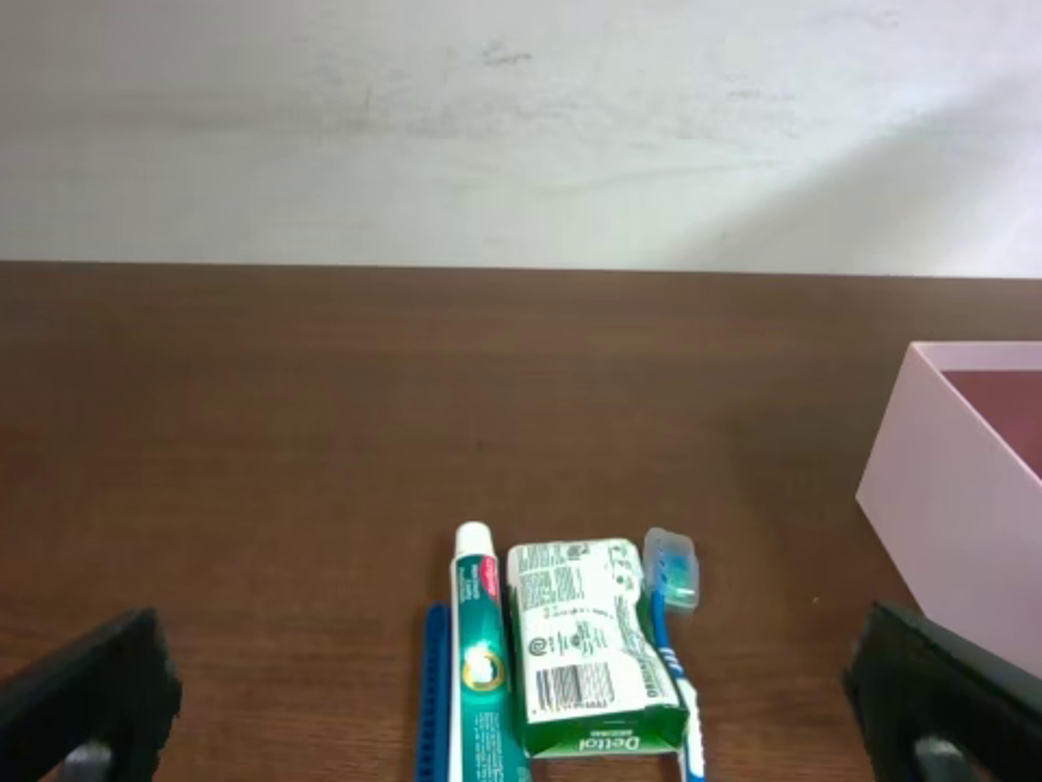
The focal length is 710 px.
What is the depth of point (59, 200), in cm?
60.6
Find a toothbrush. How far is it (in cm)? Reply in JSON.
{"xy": [669, 550], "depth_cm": 32.0}
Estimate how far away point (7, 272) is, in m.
0.614
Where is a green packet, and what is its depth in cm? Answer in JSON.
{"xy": [600, 707], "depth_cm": 23.4}
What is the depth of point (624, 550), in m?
0.297
